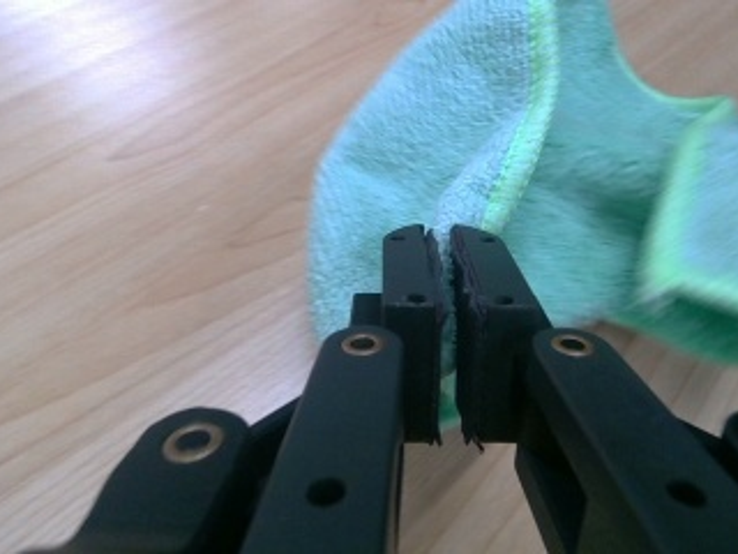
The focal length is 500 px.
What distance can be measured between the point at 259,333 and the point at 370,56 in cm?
13.1

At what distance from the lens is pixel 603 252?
0.158 metres

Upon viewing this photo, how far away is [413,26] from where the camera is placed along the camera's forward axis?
0.224 meters

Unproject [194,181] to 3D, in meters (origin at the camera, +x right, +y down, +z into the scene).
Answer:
(-0.059, -0.033, 0.177)

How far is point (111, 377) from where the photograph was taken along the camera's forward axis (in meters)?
0.143

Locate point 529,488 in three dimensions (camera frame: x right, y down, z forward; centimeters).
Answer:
(2.5, 3.3, 7.6)

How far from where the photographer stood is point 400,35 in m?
0.221

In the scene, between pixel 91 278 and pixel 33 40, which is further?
pixel 33 40

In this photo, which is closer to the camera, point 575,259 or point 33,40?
point 575,259

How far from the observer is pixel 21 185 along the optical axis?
17.2 centimetres

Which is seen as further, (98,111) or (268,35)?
(268,35)

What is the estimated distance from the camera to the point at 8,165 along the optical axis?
176 millimetres

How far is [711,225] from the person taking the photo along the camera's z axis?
3.95 inches

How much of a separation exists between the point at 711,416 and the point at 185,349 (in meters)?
0.159

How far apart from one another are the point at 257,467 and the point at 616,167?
14.5 cm

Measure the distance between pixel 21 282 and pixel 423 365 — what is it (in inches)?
5.24

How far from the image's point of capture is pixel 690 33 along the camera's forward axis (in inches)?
9.37

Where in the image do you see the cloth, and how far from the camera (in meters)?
(561, 148), 0.164 meters
